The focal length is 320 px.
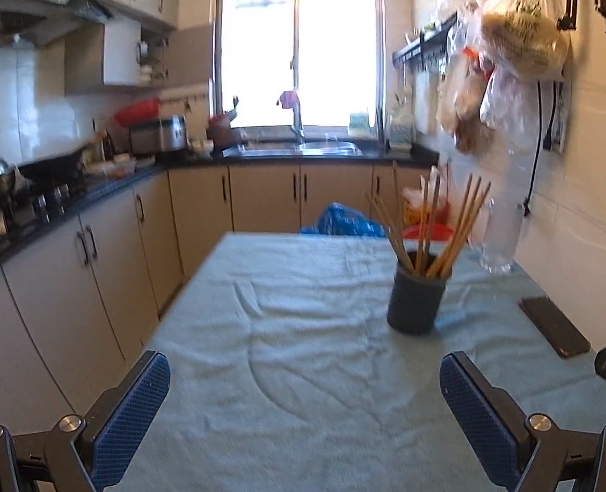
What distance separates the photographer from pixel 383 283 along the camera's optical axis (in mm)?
563

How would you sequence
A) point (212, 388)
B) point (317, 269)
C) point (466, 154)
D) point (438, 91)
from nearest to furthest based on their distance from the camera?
point (212, 388)
point (317, 269)
point (466, 154)
point (438, 91)

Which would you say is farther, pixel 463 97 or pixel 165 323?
pixel 463 97

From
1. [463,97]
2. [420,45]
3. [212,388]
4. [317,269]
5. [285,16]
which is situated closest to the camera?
[212,388]

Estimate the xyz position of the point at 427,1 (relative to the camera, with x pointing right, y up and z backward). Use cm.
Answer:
(70.9, 142.0, -133.6)

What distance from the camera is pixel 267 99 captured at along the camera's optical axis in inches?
79.89

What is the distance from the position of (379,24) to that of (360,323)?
81.87 inches

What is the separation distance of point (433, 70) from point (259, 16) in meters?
1.27

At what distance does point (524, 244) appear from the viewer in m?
0.77

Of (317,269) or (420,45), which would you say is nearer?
(317,269)

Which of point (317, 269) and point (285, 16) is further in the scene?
point (285, 16)

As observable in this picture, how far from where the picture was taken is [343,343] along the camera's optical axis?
1.357 ft

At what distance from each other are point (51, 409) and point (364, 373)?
100.5 cm

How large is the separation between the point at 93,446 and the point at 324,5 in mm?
2413

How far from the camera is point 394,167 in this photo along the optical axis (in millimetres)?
1532

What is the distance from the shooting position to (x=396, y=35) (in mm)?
1709

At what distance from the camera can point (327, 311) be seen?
1.583ft

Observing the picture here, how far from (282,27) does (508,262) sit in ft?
6.75

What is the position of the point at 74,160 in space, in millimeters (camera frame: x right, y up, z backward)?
(-945, 368, -1044)

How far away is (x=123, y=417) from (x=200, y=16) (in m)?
2.40

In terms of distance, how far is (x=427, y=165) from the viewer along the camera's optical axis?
1.53 meters

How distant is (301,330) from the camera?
1.444 ft

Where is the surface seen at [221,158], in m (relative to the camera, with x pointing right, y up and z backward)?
(-0.421, 0.458, -1.580)
